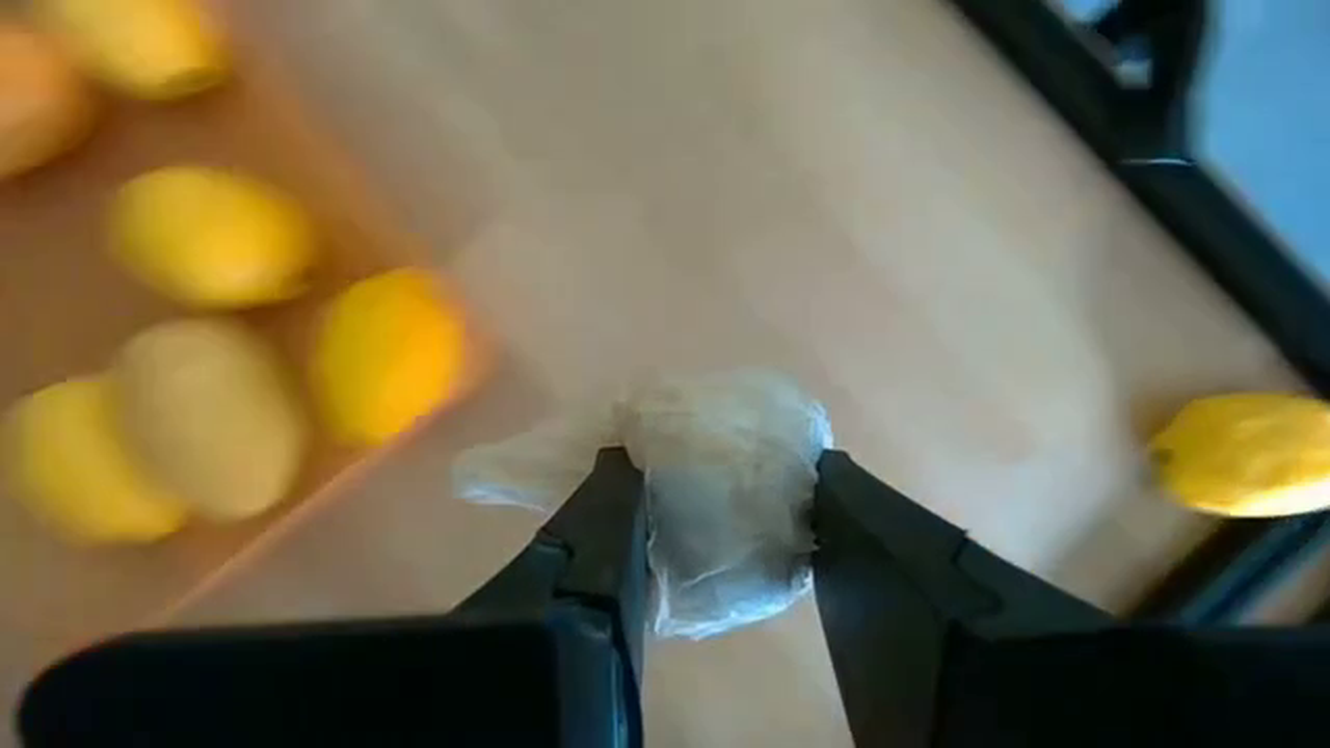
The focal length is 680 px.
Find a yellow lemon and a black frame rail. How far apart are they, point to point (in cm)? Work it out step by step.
Yellow lemon: pixel (389, 345), depth: about 24.8 cm
Black frame rail: pixel (1212, 589), depth: about 28.2 cm
Offset in the image plane: about 34.7 cm
Depth offset = 28.2 - 24.8 = 3.4 cm
Straight-line distance = sqrt(offset in the image plane^2 + depth offset^2) = sqrt(34.7^2 + 3.4^2) = 34.9 cm
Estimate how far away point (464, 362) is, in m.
0.272
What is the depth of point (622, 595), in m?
0.067
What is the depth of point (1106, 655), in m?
0.040
